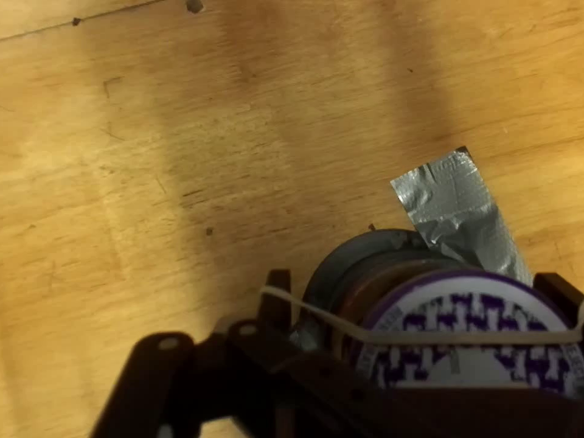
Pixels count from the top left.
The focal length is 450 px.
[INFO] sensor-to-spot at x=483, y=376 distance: 4.5 inches
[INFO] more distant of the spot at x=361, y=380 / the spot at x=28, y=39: the spot at x=28, y=39
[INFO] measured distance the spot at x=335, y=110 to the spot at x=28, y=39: 7.0 inches
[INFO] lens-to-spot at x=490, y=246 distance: 9.6 inches
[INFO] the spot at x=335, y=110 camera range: 9.9 inches
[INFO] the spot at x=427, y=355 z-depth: 4.7 inches
